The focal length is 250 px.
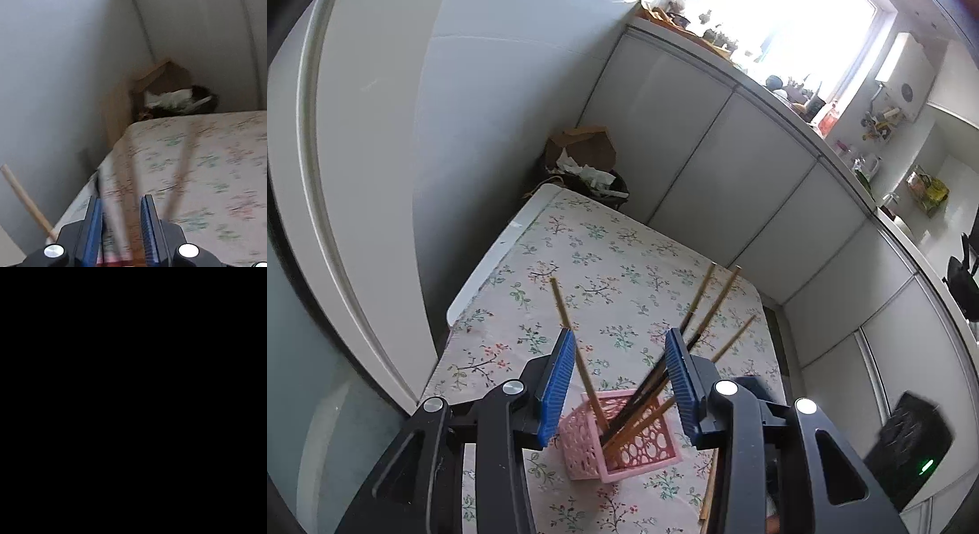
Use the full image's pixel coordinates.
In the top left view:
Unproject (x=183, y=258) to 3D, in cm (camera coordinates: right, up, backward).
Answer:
(1.6, -3.9, -7.0)

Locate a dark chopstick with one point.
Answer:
[104, 263]

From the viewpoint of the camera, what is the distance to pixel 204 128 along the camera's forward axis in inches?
19.77

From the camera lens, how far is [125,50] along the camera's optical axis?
80.2cm

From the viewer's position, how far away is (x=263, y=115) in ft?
1.53

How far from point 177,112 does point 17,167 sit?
0.43 meters

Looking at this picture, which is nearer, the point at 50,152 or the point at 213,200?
the point at 213,200

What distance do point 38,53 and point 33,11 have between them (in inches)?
4.16

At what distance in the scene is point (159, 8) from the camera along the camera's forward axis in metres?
0.84

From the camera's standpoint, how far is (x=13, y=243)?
294 mm

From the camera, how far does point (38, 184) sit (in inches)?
19.16

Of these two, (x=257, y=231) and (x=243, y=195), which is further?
(x=243, y=195)

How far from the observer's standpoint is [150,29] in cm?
90.4

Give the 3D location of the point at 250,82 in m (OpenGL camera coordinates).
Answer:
(0.436, 0.192, -0.836)

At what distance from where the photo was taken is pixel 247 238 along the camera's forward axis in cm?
25.9

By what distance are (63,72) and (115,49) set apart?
0.25 meters

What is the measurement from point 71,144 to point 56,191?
12.0 centimetres
